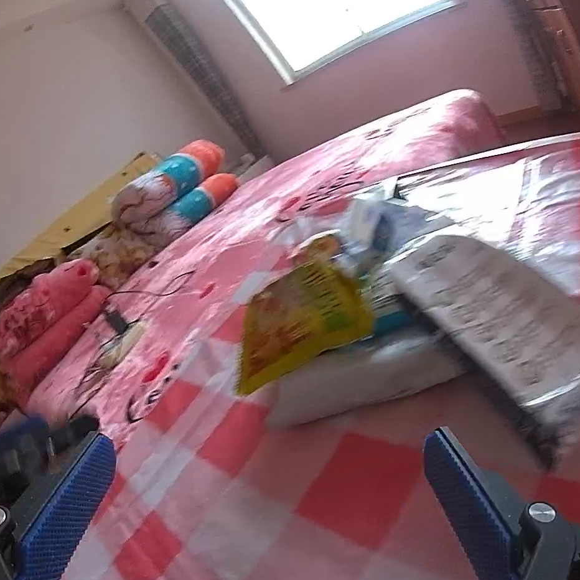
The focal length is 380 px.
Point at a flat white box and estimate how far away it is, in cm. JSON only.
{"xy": [362, 375], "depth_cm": 20.8}
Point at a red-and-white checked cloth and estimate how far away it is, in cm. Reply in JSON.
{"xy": [332, 537], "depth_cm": 16.7}
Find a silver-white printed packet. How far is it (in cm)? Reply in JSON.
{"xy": [505, 300], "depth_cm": 15.4}
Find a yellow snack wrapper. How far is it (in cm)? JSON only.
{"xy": [300, 319], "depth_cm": 24.1}
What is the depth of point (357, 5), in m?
1.89
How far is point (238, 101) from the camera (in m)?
2.79
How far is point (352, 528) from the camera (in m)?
0.17
